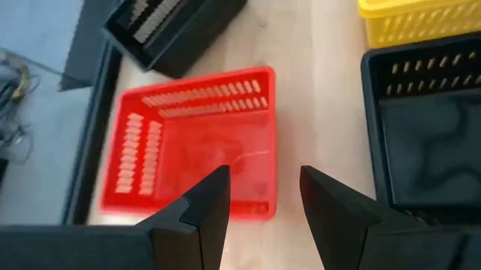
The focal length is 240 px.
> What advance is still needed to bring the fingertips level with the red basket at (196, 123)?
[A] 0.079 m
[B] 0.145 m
[B]
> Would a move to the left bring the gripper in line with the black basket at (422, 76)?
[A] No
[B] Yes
[A]
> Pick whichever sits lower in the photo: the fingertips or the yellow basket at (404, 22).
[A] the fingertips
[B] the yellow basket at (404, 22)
[A]
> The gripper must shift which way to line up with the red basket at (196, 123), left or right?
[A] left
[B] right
[A]
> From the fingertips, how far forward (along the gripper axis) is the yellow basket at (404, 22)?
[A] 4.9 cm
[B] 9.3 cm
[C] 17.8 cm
[B]
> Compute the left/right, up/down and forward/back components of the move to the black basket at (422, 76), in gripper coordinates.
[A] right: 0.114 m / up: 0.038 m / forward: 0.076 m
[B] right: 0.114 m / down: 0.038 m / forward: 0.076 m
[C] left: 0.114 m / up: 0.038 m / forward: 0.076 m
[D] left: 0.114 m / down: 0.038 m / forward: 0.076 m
[A]
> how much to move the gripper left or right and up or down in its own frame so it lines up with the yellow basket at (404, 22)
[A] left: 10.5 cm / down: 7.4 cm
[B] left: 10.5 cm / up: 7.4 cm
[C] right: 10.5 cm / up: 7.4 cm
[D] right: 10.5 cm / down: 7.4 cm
[C]
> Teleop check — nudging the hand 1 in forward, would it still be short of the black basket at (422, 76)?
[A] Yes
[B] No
[A]
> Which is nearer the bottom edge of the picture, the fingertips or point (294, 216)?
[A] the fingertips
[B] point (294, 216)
[B]
